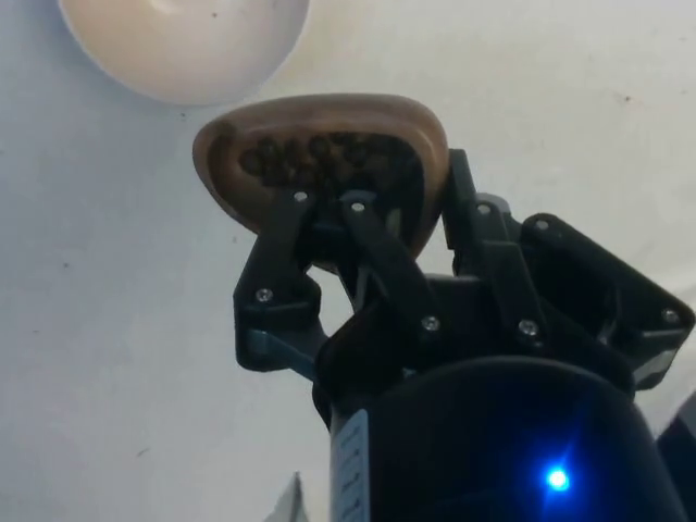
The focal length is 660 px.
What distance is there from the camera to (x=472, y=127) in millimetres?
457

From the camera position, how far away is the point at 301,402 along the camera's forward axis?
0.607 m

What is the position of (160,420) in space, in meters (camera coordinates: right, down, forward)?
(-0.166, 0.130, 0.584)

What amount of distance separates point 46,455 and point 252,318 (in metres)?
0.514

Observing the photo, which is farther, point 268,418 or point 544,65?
point 268,418

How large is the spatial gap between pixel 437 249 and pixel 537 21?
0.591 ft

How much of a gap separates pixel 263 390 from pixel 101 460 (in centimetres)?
16.2

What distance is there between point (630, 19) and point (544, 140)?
9.3 centimetres

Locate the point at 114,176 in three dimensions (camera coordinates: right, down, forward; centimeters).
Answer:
(-15.2, -6.2, 43.0)

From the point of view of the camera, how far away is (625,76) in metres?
0.454

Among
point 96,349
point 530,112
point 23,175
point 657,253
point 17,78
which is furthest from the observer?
point 657,253

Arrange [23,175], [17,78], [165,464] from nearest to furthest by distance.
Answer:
[17,78] → [23,175] → [165,464]

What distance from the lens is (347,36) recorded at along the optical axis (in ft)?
1.315

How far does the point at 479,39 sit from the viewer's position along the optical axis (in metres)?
0.418

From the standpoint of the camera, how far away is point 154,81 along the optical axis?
0.365 m

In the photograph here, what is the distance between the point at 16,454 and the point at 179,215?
28.5cm

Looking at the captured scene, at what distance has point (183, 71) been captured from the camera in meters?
0.374

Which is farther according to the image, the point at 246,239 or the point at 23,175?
the point at 246,239

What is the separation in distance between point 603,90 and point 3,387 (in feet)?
1.641

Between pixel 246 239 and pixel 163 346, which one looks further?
pixel 163 346

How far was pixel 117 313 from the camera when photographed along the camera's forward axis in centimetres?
50.1

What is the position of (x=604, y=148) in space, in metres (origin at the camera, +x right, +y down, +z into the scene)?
(0.187, -0.091, 0.489)

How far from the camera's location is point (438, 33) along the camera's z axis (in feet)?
1.346
